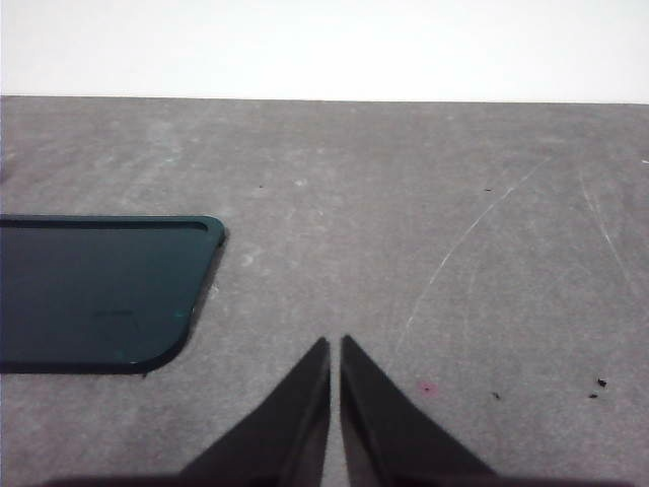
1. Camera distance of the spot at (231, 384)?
The camera is 25.4 centimetres from the spot at (231, 384).
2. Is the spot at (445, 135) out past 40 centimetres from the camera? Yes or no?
yes
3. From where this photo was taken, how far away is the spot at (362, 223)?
I'd estimate 39.4 centimetres.
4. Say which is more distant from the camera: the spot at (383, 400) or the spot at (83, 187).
It's the spot at (83, 187).
